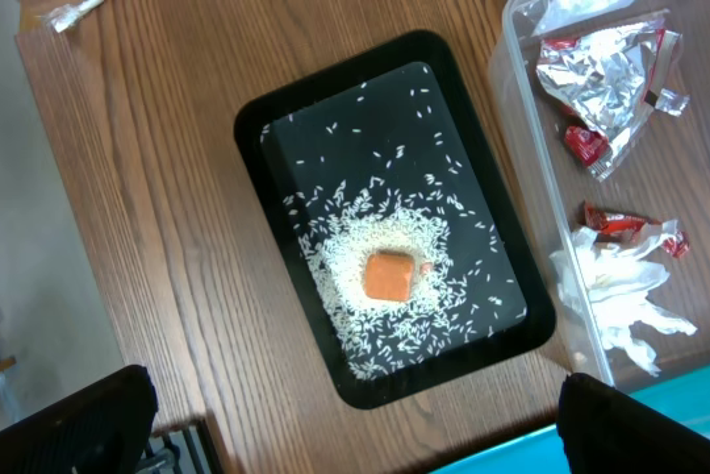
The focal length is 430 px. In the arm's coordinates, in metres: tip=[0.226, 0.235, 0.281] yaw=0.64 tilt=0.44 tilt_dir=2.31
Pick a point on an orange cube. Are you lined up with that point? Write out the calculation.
Orange cube: pixel (389, 269)
Going straight down, the gripper lands at: (370, 273)
Gap right in the picture: about 0.017 m
Gap up in the picture: about 0.004 m
Picture right, in the arm's axes = (cos(yaw), sin(yaw)) = (cos(0.64), sin(0.64)) = (0.802, 0.597)
Picture up, in the arm's axes = (-sin(yaw), cos(yaw)) = (-0.597, 0.802)
Move = gap right * picture right + gap up * picture up = 0.017 * (0.802, 0.597) + 0.004 * (-0.597, 0.802) = (0.011, 0.013) m
New position = tip + move = (0.226, 0.235) + (0.011, 0.013) = (0.237, 0.248) m
Distance to move = sqrt(0.011^2 + 0.013^2) = 0.017 m
Lined up (within 0.02 m)? 0.017 < 0.02, so yes
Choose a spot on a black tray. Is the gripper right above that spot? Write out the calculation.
Black tray: pixel (418, 46)
Going straight down, the gripper lands at: (370, 273)
Gap right in the picture: about 0.040 m
Gap up in the picture: about 0.194 m
Picture right, in the arm's axes = (cos(yaw), sin(yaw)) = (cos(0.64), sin(0.64)) = (0.802, 0.597)
Picture up, in the arm's axes = (-sin(yaw), cos(yaw)) = (-0.597, 0.802)
Move = gap right * picture right + gap up * picture up = 0.040 * (0.802, 0.597) + 0.194 * (-0.597, 0.802) = (-0.084, 0.179) m
New position = tip + move = (0.226, 0.235) + (-0.084, 0.179) = (0.142, 0.414) m
Distance to move = sqrt((-0.084)^2 + 0.179^2) = 0.198 m
Lined up (within 0.02 m)? 0.198 >= 0.02, so no
